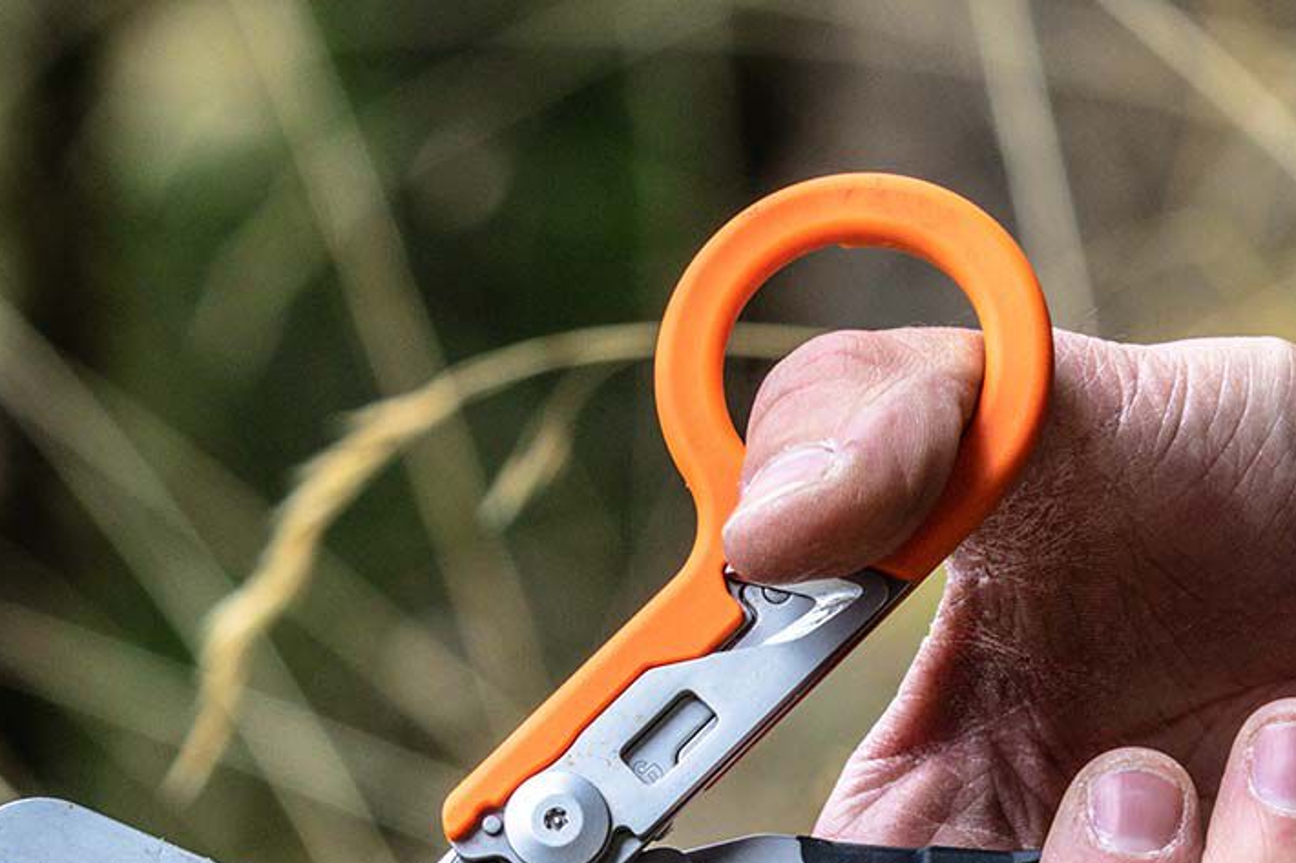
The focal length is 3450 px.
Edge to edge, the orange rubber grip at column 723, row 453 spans 4.0 cm.
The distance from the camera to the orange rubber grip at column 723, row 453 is 38.5 cm.
